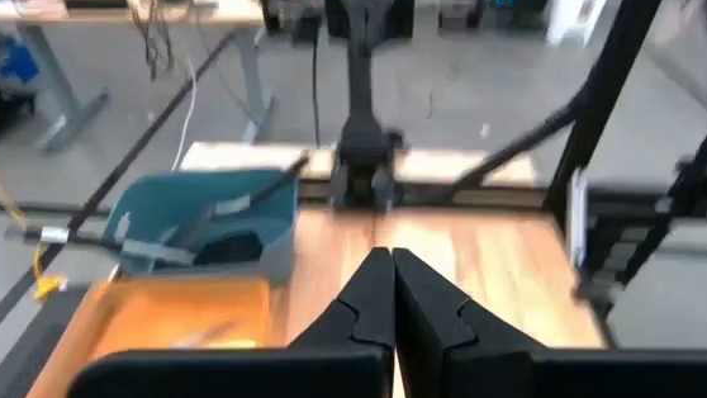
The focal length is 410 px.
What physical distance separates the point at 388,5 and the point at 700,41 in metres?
4.568

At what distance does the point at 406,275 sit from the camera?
0.086 metres

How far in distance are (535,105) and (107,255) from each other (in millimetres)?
2826

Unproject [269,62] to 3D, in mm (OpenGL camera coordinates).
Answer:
(-678, 1099, -3300)

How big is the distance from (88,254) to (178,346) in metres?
1.587

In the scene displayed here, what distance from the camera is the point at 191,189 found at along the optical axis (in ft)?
2.278

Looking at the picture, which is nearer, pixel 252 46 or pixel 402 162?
pixel 402 162

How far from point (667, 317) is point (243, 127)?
2361mm

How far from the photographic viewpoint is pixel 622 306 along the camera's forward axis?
1.606 metres

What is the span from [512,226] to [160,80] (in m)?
3.068

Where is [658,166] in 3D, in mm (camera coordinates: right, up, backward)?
(1714, 182, -2279)

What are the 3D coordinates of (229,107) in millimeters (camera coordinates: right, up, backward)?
(-842, 628, -2796)

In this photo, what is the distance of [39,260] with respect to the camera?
5.957ft

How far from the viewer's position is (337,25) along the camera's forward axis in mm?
336

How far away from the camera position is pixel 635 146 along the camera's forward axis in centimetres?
242.9

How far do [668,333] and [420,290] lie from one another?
1910mm

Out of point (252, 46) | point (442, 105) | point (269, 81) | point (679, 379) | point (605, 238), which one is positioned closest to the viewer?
point (679, 379)

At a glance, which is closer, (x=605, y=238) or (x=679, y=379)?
(x=679, y=379)

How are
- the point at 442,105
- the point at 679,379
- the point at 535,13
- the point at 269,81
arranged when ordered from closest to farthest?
the point at 679,379 → the point at 442,105 → the point at 269,81 → the point at 535,13

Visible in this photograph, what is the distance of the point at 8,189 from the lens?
85.67 inches

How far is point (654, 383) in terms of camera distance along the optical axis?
3.5 centimetres

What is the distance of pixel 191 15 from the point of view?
184.9 centimetres

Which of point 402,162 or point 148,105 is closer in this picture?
point 402,162
